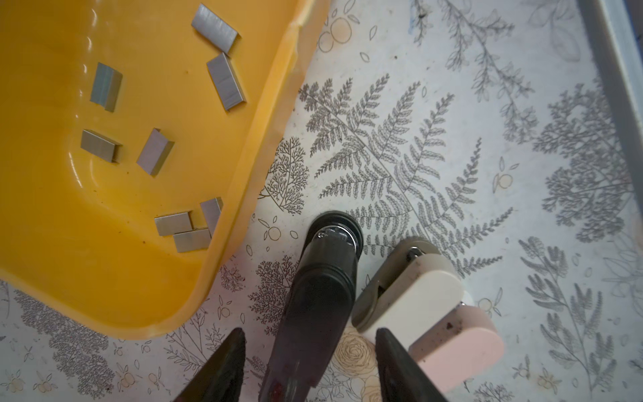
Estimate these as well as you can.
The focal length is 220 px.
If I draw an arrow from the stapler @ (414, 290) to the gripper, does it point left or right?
left

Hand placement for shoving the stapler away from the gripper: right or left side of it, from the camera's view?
left

